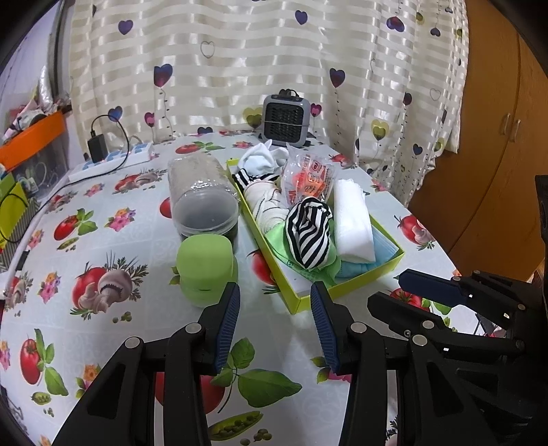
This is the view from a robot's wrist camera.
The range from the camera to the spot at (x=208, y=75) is 423 mm.
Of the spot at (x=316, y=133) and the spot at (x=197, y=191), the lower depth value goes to the spot at (x=197, y=191).
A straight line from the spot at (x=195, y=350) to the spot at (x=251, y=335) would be 118 mm long.
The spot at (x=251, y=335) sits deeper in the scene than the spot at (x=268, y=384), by 33 mm.
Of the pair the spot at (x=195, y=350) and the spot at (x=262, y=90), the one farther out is the spot at (x=262, y=90).
